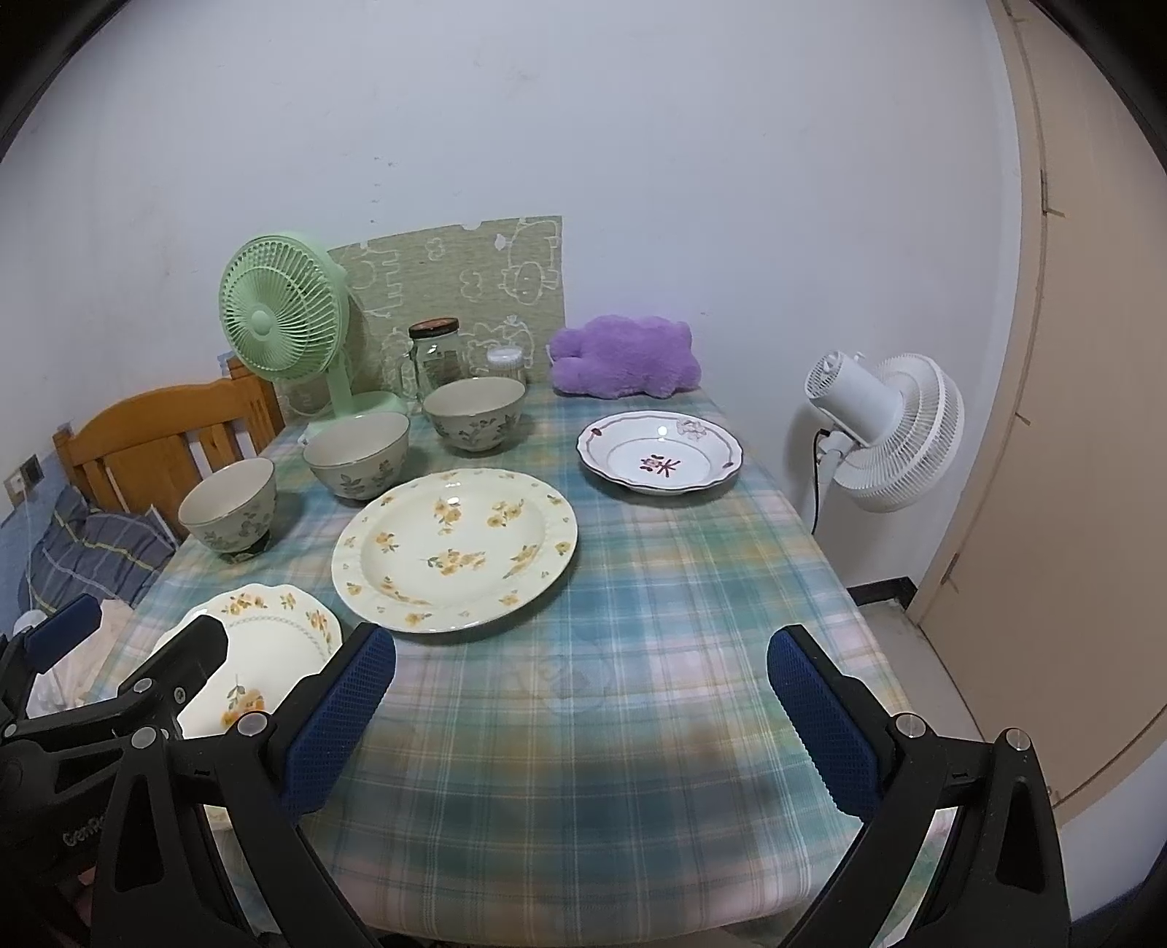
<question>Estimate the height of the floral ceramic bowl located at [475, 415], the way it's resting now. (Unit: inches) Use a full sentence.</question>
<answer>As it sits, the floral ceramic bowl located at [475, 415] is 3 inches tall.</answer>
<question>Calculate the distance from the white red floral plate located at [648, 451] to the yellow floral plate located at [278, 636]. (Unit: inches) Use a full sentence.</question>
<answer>The Euclidean distance from the white red floral plate located at [648, 451] to the yellow floral plate located at [278, 636] measures 17 inches.</answer>
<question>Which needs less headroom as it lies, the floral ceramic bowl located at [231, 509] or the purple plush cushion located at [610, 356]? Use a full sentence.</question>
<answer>Of the floral ceramic bowl located at [231, 509] and the purple plush cushion located at [610, 356], the floral ceramic bowl is less tall.</answer>
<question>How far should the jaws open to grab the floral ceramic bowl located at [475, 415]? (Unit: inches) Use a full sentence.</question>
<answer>The width of the floral ceramic bowl located at [475, 415] is 4 inches.</answer>
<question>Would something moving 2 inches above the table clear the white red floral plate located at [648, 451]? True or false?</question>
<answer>True</answer>
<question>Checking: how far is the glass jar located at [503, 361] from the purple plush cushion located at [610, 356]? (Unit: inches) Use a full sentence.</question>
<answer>The glass jar located at [503, 361] and the purple plush cushion located at [610, 356] sit about 6 inches from each other.</answer>
